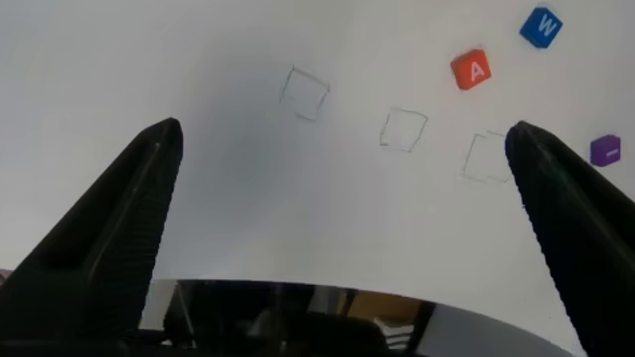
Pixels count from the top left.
Is the measured width of the cube at (543, 24) below 6 cm? Reply YES or NO.
=> YES
For reaching the cube at (543, 24), does the purple block at (607, 143) go up or down in the picture?
=> up
If we moved the cube at (543, 24) instead of the camera, which way sideways would it need to go to be horizontally centred in the photo?
=> left
Is it left or right that the purple block at (607, 143) needs to move in order to be horizontally centred in the image?
=> left
